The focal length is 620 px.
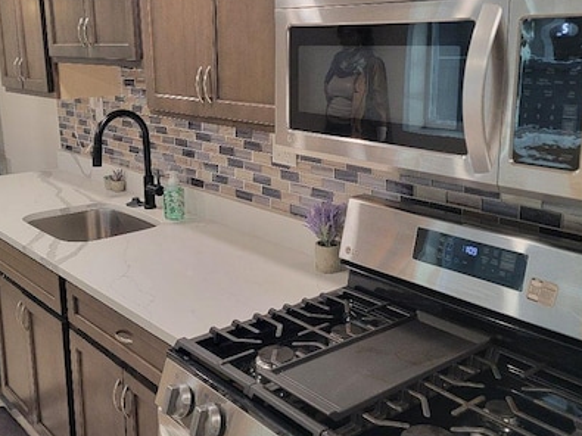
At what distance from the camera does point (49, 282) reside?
2.04 m

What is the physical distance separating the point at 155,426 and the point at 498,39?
1.29 m

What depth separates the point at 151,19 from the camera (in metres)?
1.96

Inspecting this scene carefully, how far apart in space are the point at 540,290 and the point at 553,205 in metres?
0.21

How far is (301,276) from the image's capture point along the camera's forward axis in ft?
5.95

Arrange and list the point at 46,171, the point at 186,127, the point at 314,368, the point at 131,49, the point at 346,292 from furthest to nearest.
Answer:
the point at 46,171, the point at 186,127, the point at 131,49, the point at 346,292, the point at 314,368

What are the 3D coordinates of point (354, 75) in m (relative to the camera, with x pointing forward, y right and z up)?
(1.28, 0.13, 0.30)

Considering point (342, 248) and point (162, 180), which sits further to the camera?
point (162, 180)

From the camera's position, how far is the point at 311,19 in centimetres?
131

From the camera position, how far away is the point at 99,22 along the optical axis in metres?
2.22

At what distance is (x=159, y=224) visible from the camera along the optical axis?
91.9 inches

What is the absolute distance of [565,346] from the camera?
4.13 ft

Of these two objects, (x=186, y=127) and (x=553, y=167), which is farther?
(x=186, y=127)

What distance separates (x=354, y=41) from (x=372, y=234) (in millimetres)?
544

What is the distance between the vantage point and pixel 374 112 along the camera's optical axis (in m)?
1.26

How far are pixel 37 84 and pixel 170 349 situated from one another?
178 cm

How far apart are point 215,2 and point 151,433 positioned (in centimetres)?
120

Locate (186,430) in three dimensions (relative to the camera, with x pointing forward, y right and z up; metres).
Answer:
(1.34, -0.22, -0.45)

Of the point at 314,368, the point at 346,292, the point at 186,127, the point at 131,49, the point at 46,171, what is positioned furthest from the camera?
the point at 46,171

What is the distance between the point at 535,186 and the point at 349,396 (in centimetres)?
49

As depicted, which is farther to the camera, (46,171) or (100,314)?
(46,171)

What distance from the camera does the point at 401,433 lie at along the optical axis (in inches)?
42.9

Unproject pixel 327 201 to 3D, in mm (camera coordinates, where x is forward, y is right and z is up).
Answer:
(1940, 115, 55)
